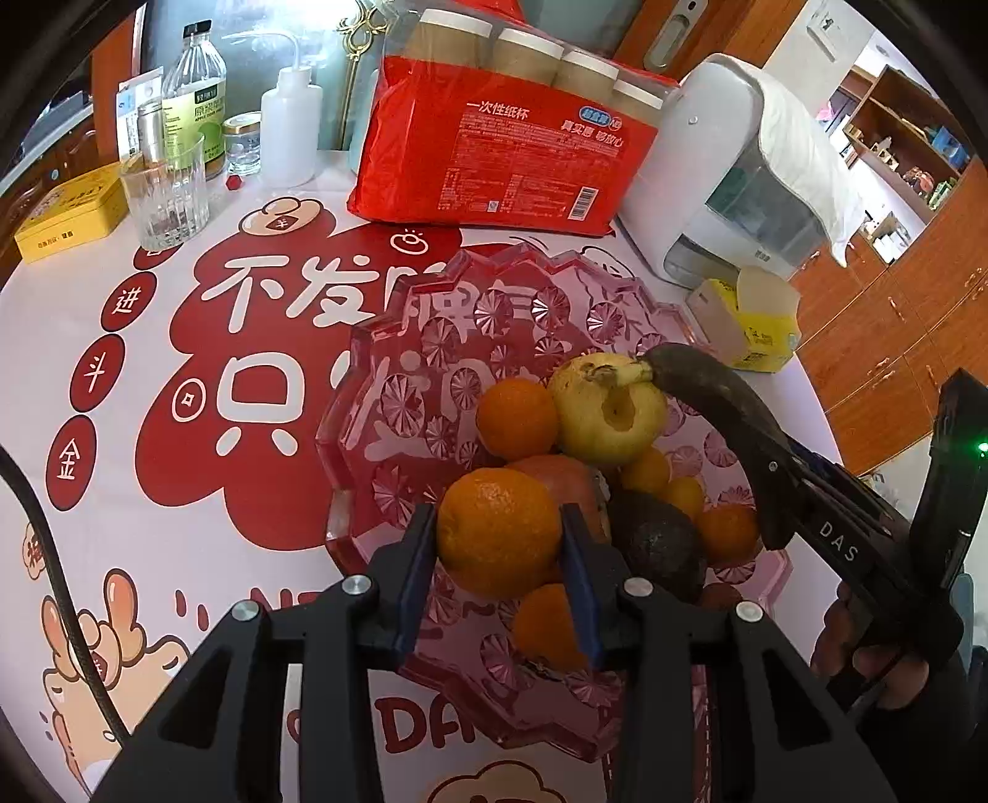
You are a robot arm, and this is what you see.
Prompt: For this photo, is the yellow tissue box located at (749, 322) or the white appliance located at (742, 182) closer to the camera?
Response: Pretty sure it's the white appliance.

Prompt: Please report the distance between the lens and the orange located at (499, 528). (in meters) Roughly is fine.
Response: Its depth is about 0.10 m.

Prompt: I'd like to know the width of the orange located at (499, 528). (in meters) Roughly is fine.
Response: Roughly 0.04 m.

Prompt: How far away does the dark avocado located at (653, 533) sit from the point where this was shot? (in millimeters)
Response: The camera is 162 mm from the dark avocado located at (653, 533).

